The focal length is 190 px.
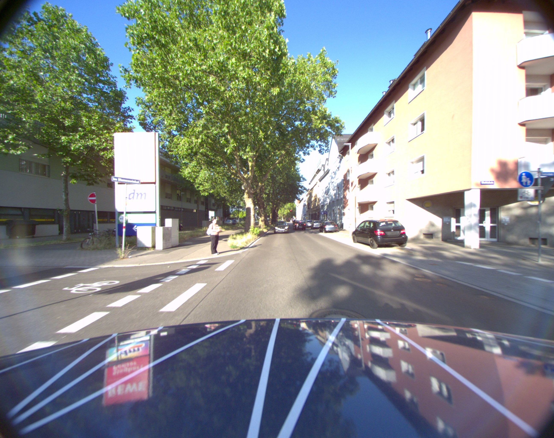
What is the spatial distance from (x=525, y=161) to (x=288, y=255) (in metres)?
11.8

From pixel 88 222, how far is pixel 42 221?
3.91m

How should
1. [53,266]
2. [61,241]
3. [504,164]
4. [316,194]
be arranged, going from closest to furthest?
[53,266]
[504,164]
[61,241]
[316,194]

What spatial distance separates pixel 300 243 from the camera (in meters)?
13.8

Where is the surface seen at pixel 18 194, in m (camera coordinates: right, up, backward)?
(-20.23, 2.08, -15.19)

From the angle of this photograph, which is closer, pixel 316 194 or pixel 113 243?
pixel 113 243

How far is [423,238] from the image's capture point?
13.7 m

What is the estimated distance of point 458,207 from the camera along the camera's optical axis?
12369mm

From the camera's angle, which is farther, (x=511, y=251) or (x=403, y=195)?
(x=403, y=195)

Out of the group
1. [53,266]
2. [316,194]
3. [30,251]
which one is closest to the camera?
[53,266]

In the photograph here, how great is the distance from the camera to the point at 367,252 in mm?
10304

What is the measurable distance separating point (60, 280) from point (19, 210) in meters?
17.4

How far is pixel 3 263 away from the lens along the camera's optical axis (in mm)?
7655

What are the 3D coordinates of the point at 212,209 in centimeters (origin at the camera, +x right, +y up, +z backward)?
(-1907, 336, -5637)

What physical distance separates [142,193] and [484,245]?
19.5m

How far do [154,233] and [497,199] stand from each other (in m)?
18.9

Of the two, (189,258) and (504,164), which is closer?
(189,258)

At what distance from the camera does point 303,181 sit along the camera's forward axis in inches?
1767

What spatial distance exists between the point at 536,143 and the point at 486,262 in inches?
306

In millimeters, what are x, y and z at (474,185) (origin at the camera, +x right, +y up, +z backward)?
(9395, 1681, -9314)

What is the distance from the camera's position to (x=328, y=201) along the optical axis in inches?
1614

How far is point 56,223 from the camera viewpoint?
17779 millimetres

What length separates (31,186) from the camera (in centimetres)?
1596
